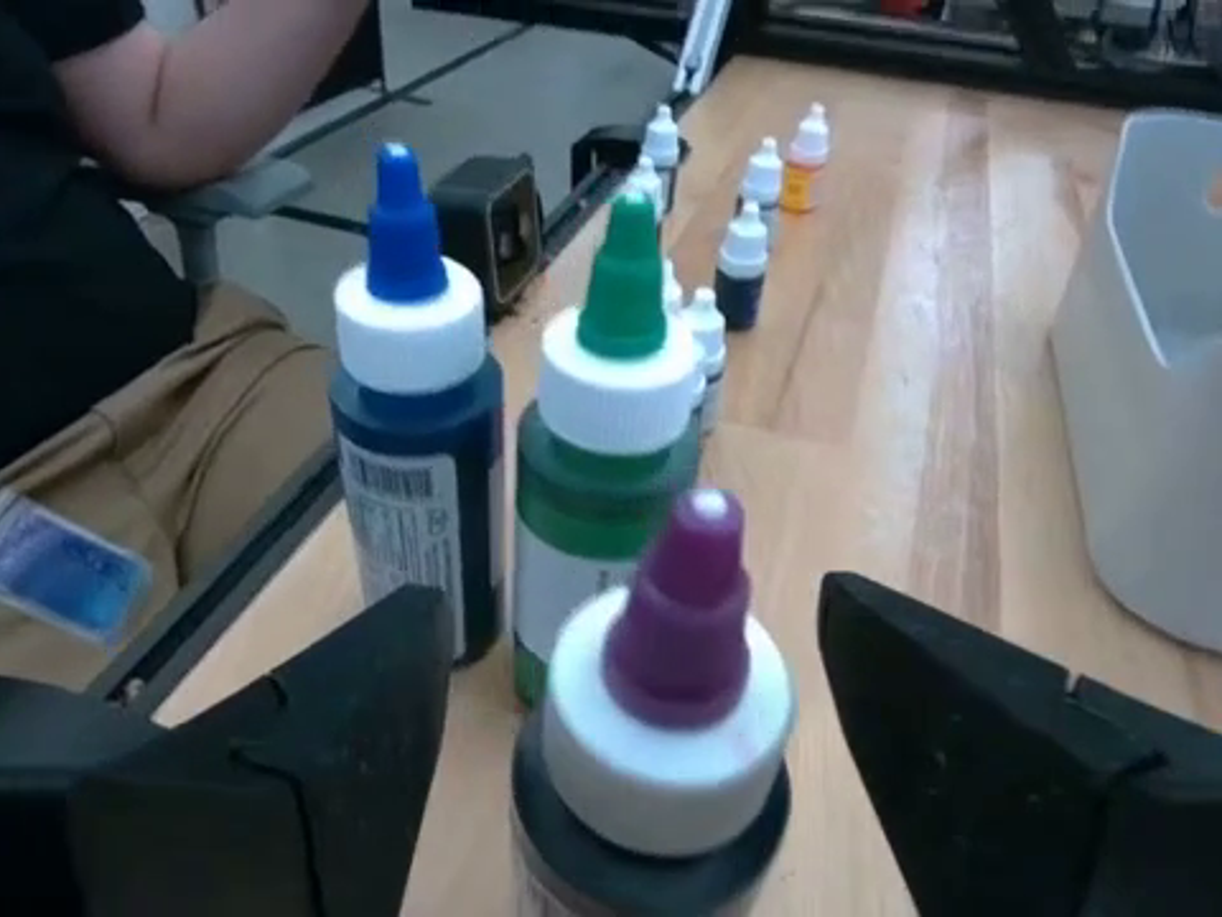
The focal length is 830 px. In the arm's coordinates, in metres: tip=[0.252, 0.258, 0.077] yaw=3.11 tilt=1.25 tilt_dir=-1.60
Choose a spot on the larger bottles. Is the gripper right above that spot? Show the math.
Larger bottles: at (619, 434)
Spot straight below the gripper: (616, 894)
Offset right in the picture ≈ 0.000 m
Offset up in the picture ≈ 0.038 m
Picture right, in the arm's axes = (cos(yaw), sin(yaw)) = (cos(3.11), sin(3.11)) = (-1.000, 0.032)
Picture up, in the arm's axes = (-sin(yaw), cos(yaw)) = (-0.032, -1.000)
Move = offset right · picture right + offset up · picture up = 0.000 · (-1.000, 0.032) + 0.038 · (-0.032, -1.000) = (-0.001, -0.038) m
New position = tip + move = (0.252, 0.258) + (-0.001, -0.038) = (0.251, 0.220) m
Length of the move = √((-0.001)² + (-0.038)²) = 0.038 m
Lined up (within 0.02 m)? 0.038 ≥ 0.02, so no
